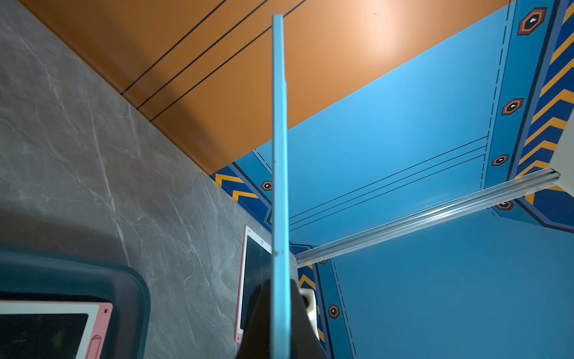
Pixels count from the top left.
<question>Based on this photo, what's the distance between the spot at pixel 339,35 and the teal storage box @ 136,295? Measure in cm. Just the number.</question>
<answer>53.2</answer>
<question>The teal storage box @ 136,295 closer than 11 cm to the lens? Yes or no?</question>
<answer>No.</answer>
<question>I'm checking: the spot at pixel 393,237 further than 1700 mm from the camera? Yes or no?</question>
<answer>No.</answer>
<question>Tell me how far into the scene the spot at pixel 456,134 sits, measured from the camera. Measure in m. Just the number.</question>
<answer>0.570</answer>
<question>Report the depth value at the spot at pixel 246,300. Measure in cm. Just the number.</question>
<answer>51.9</answer>
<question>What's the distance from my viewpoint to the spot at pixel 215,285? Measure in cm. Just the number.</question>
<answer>45.4</answer>
